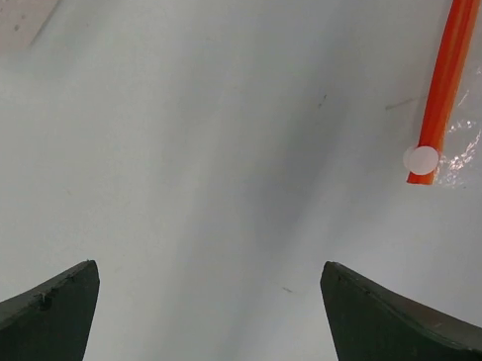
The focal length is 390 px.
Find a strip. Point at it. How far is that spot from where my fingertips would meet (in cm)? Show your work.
Where the fingertips would meet: at (209, 261), depth ~ 14.9 cm
Strip: at (447, 75), depth ~ 21.6 cm
Forward = object depth - fingertip depth = 21.6 - 14.9 = 6.7 cm
Right of the fingertips ~ 13.2 cm
Down from the fingertips ~ -9.5 cm
Distance = sqrt(forward**2 + right**2 + down**2) = sqrt(6.7**2 + 13.2**2 + (-9.5)**2) = 17.6 cm
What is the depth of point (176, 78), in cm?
27.2
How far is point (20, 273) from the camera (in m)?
0.35
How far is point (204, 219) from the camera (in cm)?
28.6
